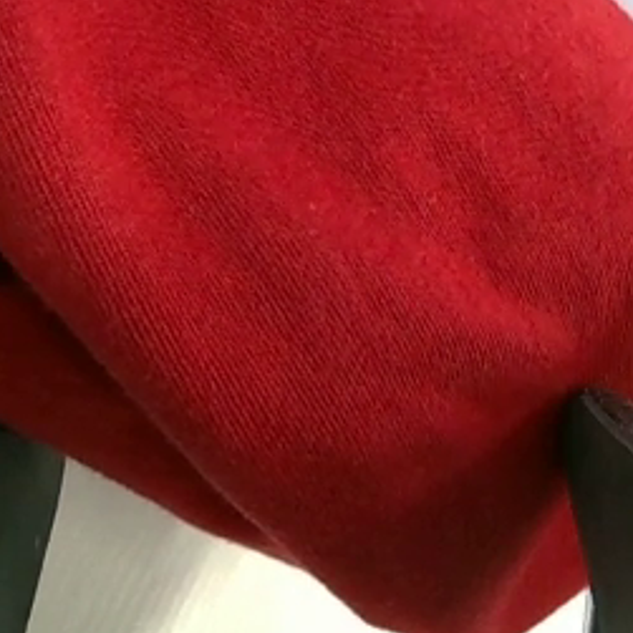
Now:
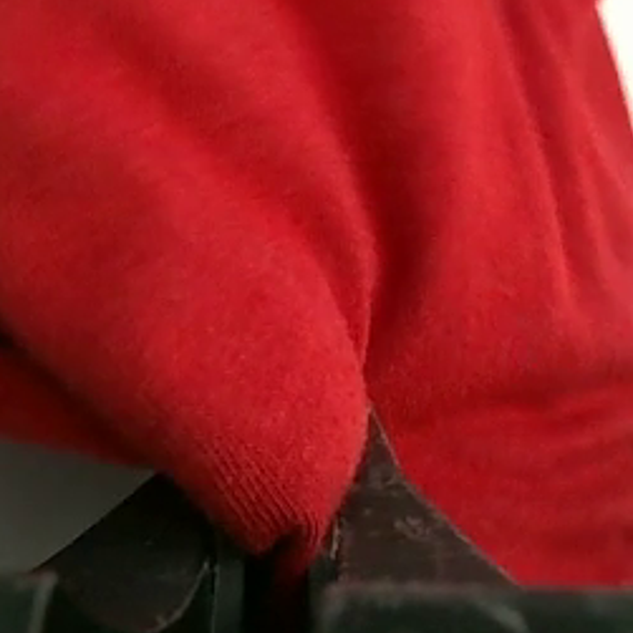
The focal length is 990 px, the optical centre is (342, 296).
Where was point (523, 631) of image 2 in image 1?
on the gripper
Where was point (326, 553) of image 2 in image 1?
on the gripper
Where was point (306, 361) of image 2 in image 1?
moved
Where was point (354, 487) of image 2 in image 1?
on the gripper
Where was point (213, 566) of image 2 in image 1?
on the gripper
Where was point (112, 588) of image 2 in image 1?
on the gripper
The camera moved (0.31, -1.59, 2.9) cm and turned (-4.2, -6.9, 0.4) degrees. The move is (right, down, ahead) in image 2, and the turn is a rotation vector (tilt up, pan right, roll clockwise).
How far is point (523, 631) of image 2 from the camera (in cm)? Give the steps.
Same point in image 1: it moves with the camera, so can't triangulate
Depth by eye ~ 3.2 cm
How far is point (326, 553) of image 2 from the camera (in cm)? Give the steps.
Same point in image 1: it moves with the camera, so can't triangulate
Depth by eye ~ 8.5 cm
